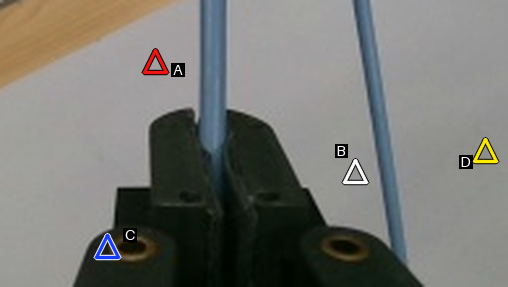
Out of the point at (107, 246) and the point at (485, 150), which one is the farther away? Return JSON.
{"estimate": "point at (485, 150)"}
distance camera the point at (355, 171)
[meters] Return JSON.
{"estimate_m": 0.399}
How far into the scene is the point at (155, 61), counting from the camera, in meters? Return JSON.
{"estimate_m": 0.429}
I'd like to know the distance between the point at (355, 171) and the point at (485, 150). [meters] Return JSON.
{"estimate_m": 0.090}
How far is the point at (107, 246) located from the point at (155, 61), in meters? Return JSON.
{"estimate_m": 0.370}
